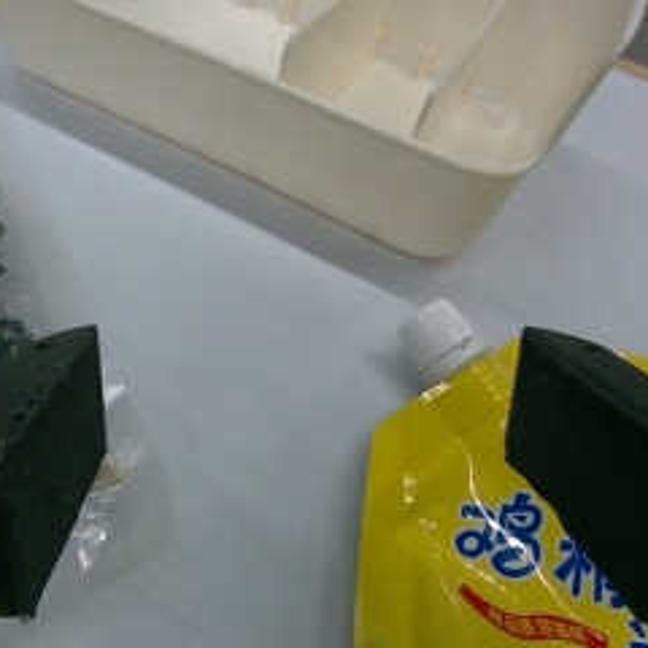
Q: the white cap seen at <436, 333>, width
Tell me briefly.
A: Something like 1.9 cm.
Q: I'd like the distance from the camera to the white cap seen at <436, 333>. Tell me briefly.
A: Depth: 17.1 cm.
